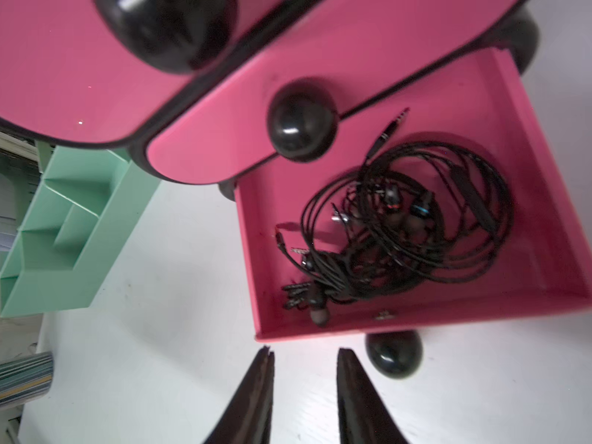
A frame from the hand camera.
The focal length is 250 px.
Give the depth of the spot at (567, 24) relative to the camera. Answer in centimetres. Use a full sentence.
The distance from the camera to the spot at (567, 24) is 13 centimetres.
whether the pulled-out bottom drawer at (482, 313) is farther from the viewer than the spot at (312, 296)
Nope
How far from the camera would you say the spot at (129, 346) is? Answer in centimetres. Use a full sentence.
In this image, the depth of the spot at (129, 346) is roughly 32 centimetres.
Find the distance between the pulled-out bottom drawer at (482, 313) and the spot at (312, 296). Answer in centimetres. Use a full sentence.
The distance from the pulled-out bottom drawer at (482, 313) to the spot at (312, 296) is 8 centimetres.
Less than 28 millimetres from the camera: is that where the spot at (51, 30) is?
Nope
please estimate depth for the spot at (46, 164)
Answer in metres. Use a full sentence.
Seen from the camera, the spot at (46, 164) lies at a depth of 0.33 metres.
